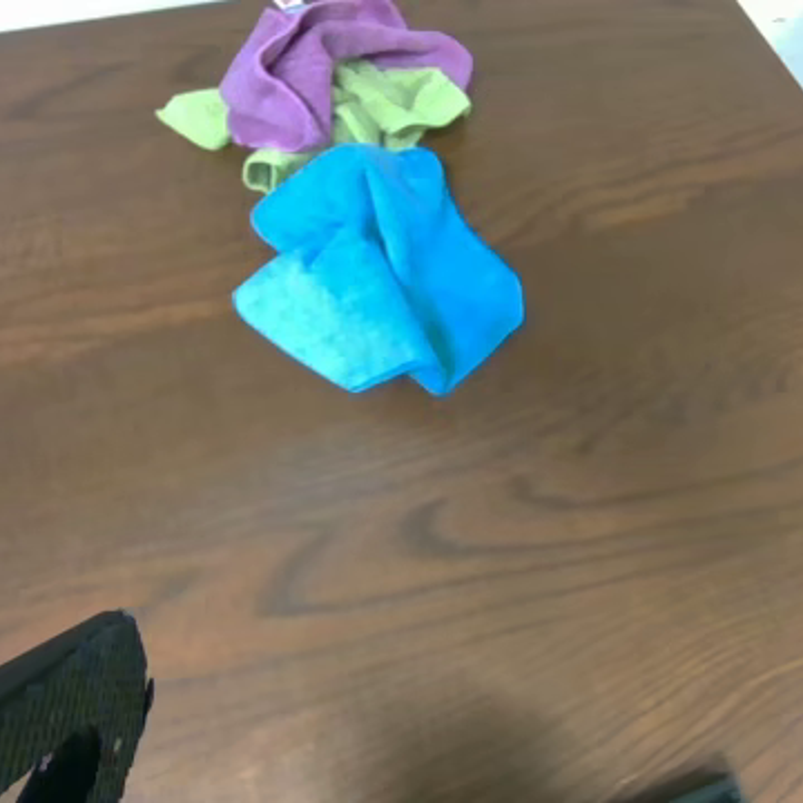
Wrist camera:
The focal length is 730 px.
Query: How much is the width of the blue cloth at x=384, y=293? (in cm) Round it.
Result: 19 cm or so.
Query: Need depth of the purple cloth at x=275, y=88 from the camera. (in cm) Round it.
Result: I'd say 51 cm.
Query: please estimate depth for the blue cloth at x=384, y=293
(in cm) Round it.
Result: The blue cloth at x=384, y=293 sits about 48 cm away.
